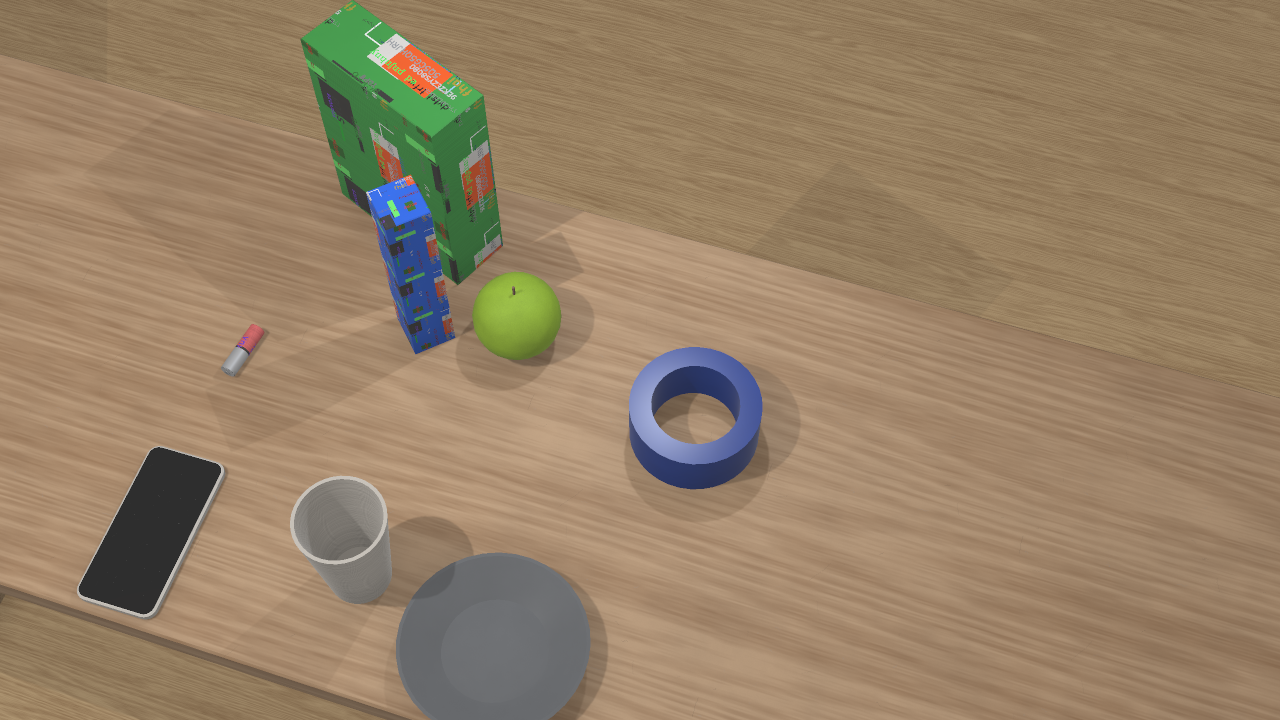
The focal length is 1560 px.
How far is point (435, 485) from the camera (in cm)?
134.1
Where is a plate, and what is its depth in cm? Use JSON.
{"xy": [493, 641], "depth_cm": 126.6}
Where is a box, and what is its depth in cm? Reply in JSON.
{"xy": [406, 130], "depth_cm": 128.2}
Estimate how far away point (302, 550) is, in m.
1.192
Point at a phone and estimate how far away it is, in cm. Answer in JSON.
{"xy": [151, 532], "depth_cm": 131.0}
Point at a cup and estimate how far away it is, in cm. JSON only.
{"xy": [344, 533], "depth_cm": 128.6}
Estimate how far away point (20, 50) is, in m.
2.781
